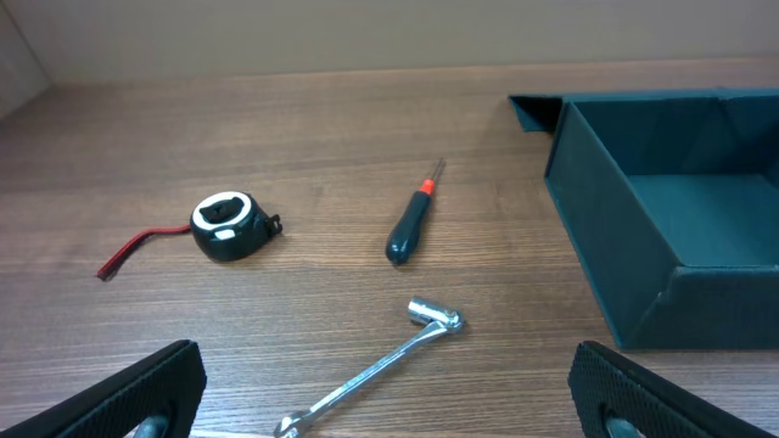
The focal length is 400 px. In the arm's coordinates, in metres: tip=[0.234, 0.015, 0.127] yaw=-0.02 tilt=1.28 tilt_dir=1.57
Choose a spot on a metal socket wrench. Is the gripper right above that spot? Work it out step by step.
Metal socket wrench: at (442, 320)
Going straight down, the gripper lands: below the picture
Gap right in the picture ≈ 0.027 m
Gap up in the picture ≈ 0.093 m
Picture right, in the arm's axes = (cos(yaw), sin(yaw)) = (cos(-0.02), sin(-0.02)) = (1.000, -0.020)
Picture up, in the arm's axes = (-sin(yaw), cos(yaw)) = (0.020, 1.000)
Move = gap right × picture right + gap up × picture up = 0.027 × (1.000, -0.020) + 0.093 × (0.020, 1.000) = (0.029, 0.092) m
Goal = tip + move = (0.234, 0.015) + (0.029, 0.092) = (0.263, 0.107) m
Distance to move = √(0.029² + 0.092²) = 0.096 m
Lined up (within 0.02 m)? 0.096 ≥ 0.02, so no
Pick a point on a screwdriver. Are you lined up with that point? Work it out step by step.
Screwdriver: at (404, 236)
Going straight down, the gripper lands: below the picture
Gap right in the picture ≈ 0.005 m
Gap up in the picture ≈ 0.162 m
Picture right, in the arm's axes = (cos(yaw), sin(yaw)) = (cos(-0.02), sin(-0.02)) = (1.000, -0.020)
Picture up, in the arm's axes = (-sin(yaw), cos(yaw)) = (0.020, 1.000)
Move = gap right × picture right + gap up × picture up = 0.005 × (1.000, -0.020) + 0.162 × (0.020, 1.000) = (0.008, 0.162) m
Goal = tip + move = (0.234, 0.015) + (0.008, 0.162) = (0.242, 0.177) m
Distance to move = √(0.008² + 0.162²) = 0.162 m
Lined up (within 0.02 m)? 0.162 ≥ 0.02, so no
